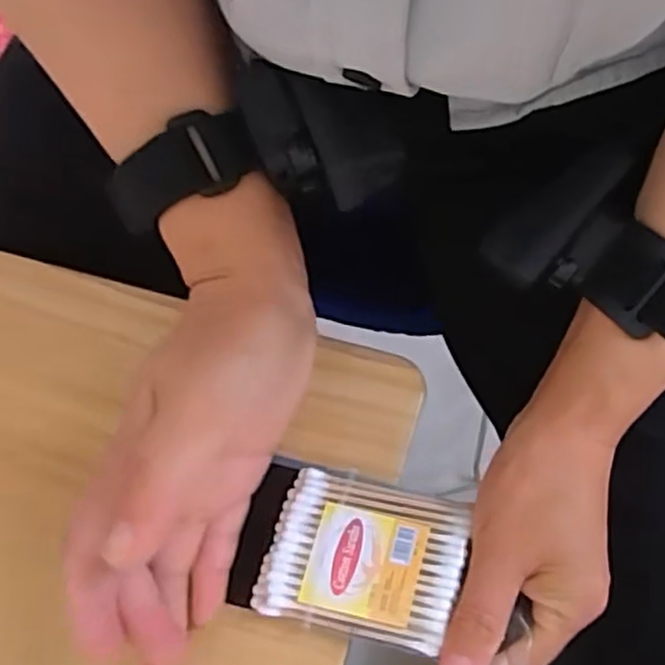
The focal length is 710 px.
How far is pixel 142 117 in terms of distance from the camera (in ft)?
0.85

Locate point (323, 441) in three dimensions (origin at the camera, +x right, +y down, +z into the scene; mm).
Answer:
(-2, 47, 308)

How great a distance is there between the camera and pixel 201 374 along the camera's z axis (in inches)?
9.31

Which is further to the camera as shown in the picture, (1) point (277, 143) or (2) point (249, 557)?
(2) point (249, 557)

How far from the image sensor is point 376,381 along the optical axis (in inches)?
12.36

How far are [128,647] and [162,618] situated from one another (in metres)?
0.01

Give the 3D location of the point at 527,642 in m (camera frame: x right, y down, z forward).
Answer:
(0.075, 0.120, 0.258)

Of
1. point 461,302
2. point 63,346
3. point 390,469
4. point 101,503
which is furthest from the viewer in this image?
point 461,302

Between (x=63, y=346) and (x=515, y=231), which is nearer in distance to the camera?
(x=515, y=231)

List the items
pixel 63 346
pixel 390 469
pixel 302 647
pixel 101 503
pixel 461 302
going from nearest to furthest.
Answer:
pixel 101 503 < pixel 302 647 < pixel 390 469 < pixel 63 346 < pixel 461 302

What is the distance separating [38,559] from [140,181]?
15.8 cm

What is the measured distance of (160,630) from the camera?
0.27m

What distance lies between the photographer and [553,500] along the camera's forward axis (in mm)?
257

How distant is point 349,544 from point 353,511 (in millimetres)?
13

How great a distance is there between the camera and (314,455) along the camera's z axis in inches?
12.02

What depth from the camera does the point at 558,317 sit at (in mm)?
353

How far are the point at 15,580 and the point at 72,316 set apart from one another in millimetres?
116

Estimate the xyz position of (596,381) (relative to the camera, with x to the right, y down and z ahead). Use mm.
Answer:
(102, 19, 259)

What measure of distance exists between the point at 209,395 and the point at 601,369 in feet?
0.47

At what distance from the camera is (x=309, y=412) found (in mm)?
311

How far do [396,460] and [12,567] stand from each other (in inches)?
6.20

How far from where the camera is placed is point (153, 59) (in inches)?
10.09

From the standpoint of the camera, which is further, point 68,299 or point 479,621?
point 68,299
